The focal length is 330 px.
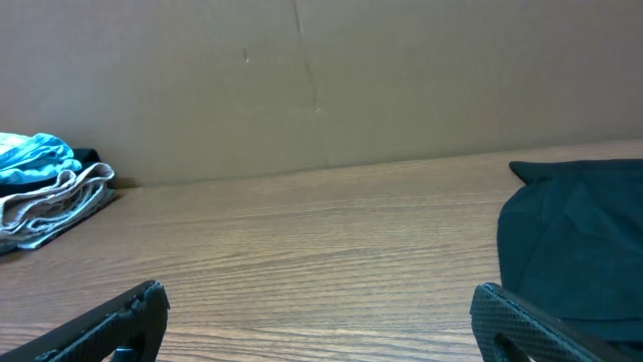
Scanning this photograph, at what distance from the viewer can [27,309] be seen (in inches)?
16.48

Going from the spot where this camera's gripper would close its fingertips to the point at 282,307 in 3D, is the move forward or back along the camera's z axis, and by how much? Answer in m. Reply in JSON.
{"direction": "forward", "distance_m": 0.248}

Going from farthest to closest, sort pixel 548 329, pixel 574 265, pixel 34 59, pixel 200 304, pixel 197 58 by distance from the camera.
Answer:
pixel 34 59 → pixel 197 58 → pixel 200 304 → pixel 574 265 → pixel 548 329

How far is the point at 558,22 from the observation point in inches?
18.50

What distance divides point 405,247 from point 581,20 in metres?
0.42

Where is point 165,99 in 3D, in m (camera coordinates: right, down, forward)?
(-0.293, -0.154, 0.619)

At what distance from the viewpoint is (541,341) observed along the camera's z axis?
0.07m

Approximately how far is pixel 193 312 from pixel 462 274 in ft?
0.96

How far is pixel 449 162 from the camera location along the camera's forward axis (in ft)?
1.88

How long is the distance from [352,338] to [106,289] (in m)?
0.34

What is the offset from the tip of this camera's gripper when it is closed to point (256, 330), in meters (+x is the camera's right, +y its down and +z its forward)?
(-0.061, 0.114, 0.227)

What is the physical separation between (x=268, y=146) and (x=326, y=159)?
0.377 feet

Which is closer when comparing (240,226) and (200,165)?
(240,226)

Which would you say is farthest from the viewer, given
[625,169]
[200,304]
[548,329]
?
[625,169]

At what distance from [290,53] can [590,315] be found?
0.50m

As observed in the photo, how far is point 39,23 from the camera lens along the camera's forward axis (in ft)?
1.91

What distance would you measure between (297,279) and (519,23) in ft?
1.58

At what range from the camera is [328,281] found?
36.6 cm

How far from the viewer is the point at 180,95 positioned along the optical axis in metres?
0.61

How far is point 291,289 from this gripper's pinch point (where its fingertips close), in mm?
286

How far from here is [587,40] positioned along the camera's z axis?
0.48 metres

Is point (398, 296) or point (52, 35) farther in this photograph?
point (52, 35)

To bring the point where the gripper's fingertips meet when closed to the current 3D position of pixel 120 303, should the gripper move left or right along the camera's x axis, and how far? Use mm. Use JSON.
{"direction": "left", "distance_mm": 46}

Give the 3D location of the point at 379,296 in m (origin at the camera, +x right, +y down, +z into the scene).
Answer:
(0.062, 0.119, 0.333)

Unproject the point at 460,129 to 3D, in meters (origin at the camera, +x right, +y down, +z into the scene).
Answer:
(0.249, -0.088, 0.570)

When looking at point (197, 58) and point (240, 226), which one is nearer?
point (240, 226)

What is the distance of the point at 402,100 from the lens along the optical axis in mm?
558
